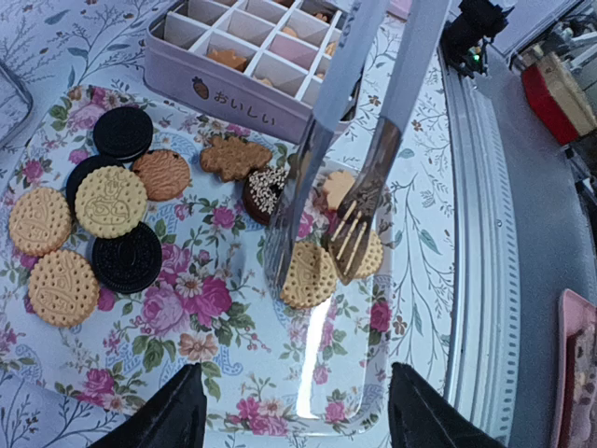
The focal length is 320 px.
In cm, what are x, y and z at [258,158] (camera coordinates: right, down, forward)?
(-2.8, -4.7, 23.7)

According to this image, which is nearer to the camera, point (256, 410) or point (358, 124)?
point (256, 410)

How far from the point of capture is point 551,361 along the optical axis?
1.057ft

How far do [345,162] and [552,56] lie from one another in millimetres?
797

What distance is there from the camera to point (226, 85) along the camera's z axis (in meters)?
0.219

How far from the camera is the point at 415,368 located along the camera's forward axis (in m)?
0.241

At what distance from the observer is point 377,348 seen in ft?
0.734

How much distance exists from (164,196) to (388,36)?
414mm

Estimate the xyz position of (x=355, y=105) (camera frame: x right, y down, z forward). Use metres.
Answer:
(0.049, -0.094, 0.249)

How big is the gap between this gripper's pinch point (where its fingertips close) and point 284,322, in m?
0.120

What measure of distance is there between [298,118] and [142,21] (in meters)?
0.212

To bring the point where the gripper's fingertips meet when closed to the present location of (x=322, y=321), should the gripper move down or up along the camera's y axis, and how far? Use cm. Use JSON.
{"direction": "down", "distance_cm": 2.2}

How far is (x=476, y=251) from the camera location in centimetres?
32.1

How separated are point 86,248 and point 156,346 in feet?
0.256

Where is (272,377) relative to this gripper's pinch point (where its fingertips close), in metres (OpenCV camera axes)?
(-0.016, 0.054, 0.102)

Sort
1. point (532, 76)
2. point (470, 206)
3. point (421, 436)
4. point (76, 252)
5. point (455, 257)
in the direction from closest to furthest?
1. point (421, 436)
2. point (76, 252)
3. point (455, 257)
4. point (470, 206)
5. point (532, 76)

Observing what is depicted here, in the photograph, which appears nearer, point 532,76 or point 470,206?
point 470,206

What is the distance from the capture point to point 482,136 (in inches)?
16.48

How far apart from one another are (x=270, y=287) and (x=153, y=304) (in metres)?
0.080

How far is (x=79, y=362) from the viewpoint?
15.1 centimetres

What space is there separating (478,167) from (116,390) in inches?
18.18

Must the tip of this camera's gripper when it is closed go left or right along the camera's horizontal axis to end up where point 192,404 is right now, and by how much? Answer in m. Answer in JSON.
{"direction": "left", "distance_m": 0.031}

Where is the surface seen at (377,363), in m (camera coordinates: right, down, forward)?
(0.061, 0.108, 0.218)

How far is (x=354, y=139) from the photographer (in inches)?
11.98

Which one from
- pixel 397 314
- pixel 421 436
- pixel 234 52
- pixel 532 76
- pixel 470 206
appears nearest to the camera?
pixel 421 436

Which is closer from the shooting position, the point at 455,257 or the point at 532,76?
the point at 455,257

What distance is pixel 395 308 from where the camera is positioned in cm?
25.4
